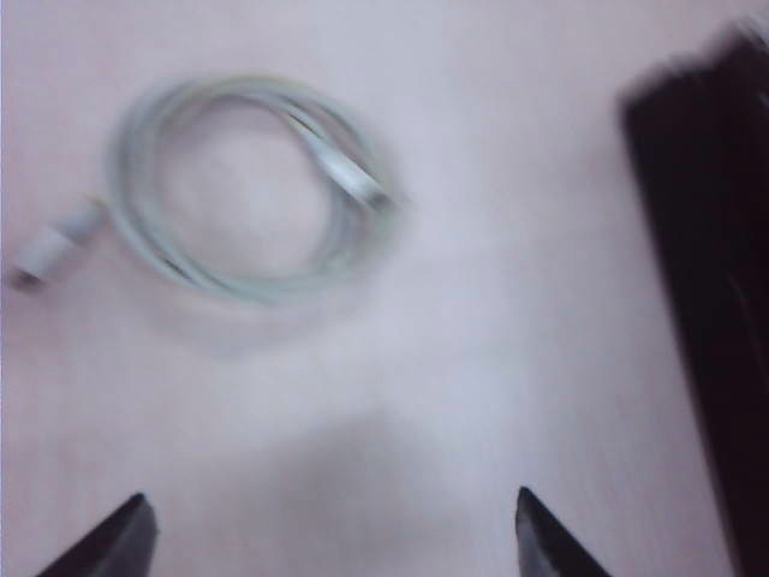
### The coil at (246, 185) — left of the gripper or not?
Yes.

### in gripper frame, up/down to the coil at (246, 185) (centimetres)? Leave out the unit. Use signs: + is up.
1.7

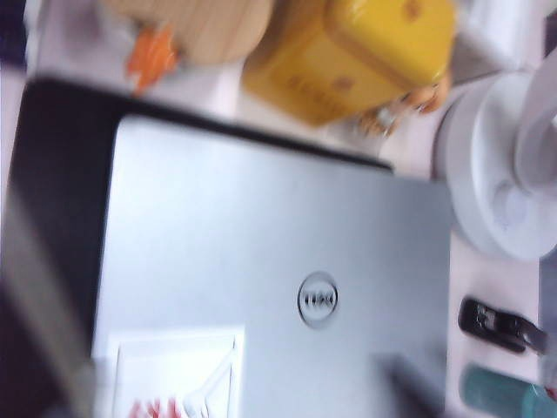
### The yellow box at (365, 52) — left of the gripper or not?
No.

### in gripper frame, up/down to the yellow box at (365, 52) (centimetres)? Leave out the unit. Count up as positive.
3.9

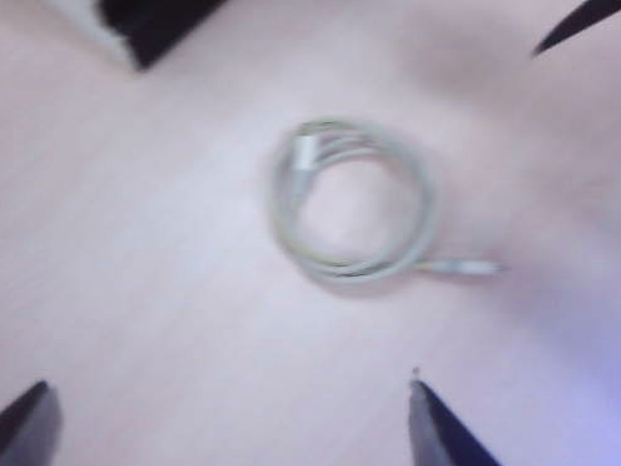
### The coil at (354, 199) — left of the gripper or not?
No.

